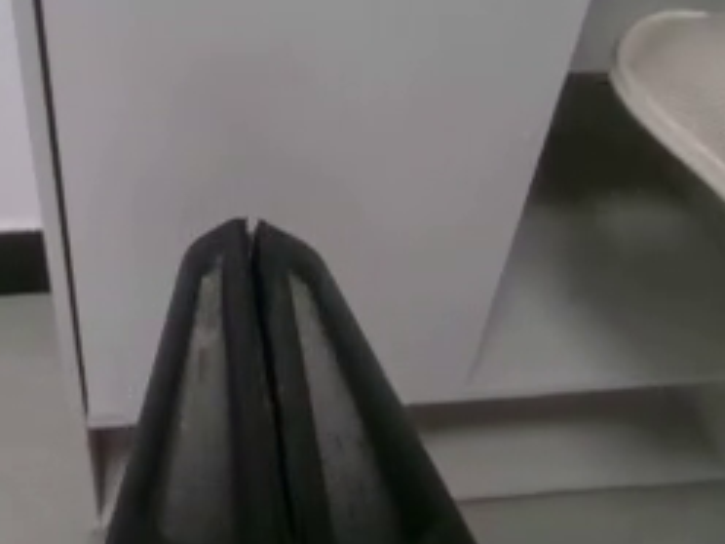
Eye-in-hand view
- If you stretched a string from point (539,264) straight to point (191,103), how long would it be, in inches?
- 15.1 in
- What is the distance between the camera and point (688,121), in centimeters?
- 47.0 cm
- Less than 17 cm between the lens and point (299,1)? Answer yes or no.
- no
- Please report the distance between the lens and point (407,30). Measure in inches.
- 17.3 in
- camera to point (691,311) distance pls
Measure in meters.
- 0.738 m
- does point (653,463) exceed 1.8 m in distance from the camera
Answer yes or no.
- no
